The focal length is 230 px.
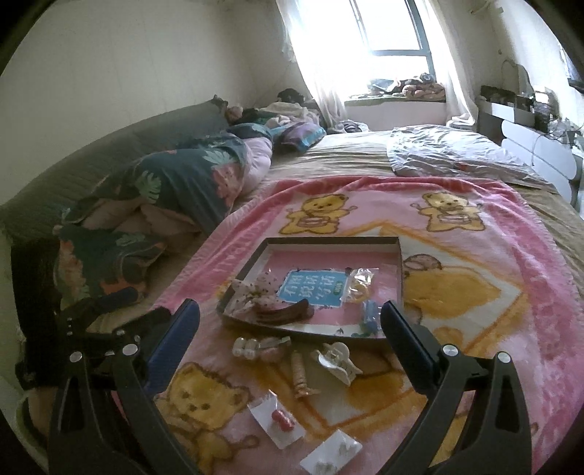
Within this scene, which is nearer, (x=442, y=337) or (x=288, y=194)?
(x=442, y=337)

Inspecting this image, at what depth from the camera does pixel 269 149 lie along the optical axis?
1142mm

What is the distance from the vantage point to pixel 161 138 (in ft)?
4.344

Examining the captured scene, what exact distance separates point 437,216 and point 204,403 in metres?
0.625

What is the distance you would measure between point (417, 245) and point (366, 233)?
12.5 cm

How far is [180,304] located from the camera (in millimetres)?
462

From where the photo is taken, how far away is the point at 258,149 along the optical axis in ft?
3.406

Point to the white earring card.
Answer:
[334, 453]

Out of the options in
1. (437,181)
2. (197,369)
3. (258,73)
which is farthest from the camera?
(258,73)

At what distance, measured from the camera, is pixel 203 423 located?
21.9 centimetres

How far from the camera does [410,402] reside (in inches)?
7.54

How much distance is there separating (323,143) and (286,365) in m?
1.419

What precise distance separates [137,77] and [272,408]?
2197 millimetres

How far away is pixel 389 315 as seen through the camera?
0.334ft

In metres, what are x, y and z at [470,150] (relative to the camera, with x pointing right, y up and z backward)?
(0.909, 0.448, -0.782)

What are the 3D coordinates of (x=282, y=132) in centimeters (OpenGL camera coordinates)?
(-4.5, 69.6, -134.2)

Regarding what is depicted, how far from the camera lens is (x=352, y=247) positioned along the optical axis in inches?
17.92

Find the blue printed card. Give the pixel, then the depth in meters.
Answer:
(312, 289), 0.403 meters

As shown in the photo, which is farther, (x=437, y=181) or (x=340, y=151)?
(x=340, y=151)
